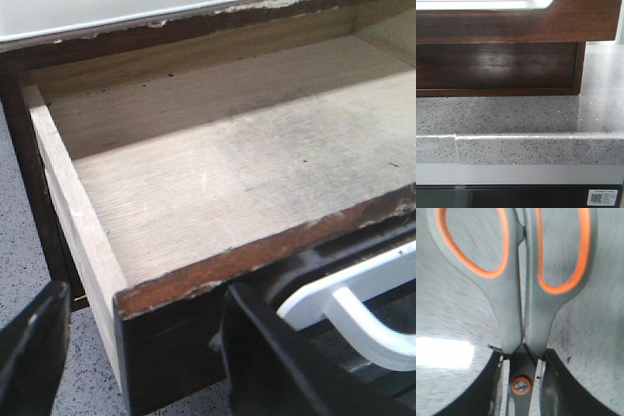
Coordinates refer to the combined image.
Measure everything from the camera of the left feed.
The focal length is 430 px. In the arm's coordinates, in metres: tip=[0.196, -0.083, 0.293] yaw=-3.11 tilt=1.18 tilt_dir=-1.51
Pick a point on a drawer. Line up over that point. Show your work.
Drawer: pixel (233, 174)
Going straight down, the gripper lands at: (145, 312)
Offset right in the picture ≈ 0.050 m
Offset up in the picture ≈ 0.134 m
Picture right, in the arm's axes = (cos(yaw), sin(yaw)) = (cos(-3.11), sin(-3.11)) = (-1.000, -0.032)
Picture up, in the arm's axes = (-sin(yaw), cos(yaw)) = (0.032, -1.000)
Move = offset right × picture right + offset up × picture up = 0.050 × (-1.000, -0.032) + 0.134 × (0.032, -1.000) = (-0.046, -0.136) m
Target = tip + move = (0.196, -0.083) + (-0.046, -0.136) = (0.150, -0.219) m
Length of the move = √((-0.046)² + (-0.136)²) = 0.144 m
Lined up already (within 0.02 m)? 0.144 ≥ 0.02, so no
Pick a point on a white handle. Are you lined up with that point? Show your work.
White handle: pixel (355, 303)
Going straight down, the gripper lands at: (145, 312)
Offset right in the picture ≈ 0.071 m
Offset up in the picture ≈ 0.019 m
Picture right, in the arm's axes = (cos(yaw), sin(yaw)) = (cos(-3.11), sin(-3.11)) = (-1.000, -0.032)
Picture up, in the arm's axes = (-sin(yaw), cos(yaw)) = (0.032, -1.000)
Move = offset right × picture right + offset up × picture up = 0.071 × (-1.000, -0.032) + 0.019 × (0.032, -1.000) = (-0.070, -0.021) m
Target = tip + move = (0.196, -0.083) + (-0.070, -0.021) = (0.126, -0.104) m
Length of the move = √((-0.070)² + (-0.021)²) = 0.073 m
Lined up (within 0.02 m)? 0.073 ≥ 0.02, so no
